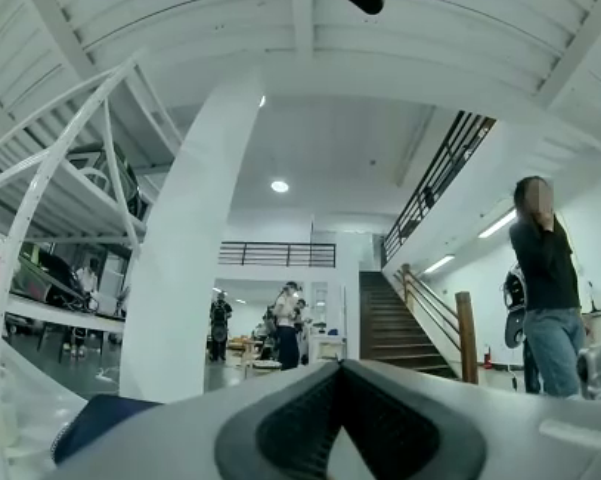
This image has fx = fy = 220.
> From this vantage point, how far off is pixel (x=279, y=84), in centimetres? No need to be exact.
147 centimetres
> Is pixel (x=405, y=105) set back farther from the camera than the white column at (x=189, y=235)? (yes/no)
yes
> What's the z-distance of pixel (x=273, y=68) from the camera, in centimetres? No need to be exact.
144 centimetres
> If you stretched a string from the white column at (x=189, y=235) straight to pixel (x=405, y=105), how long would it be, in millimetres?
5355 millimetres
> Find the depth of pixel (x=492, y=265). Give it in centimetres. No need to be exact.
331 centimetres
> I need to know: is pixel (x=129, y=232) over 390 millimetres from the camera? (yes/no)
yes
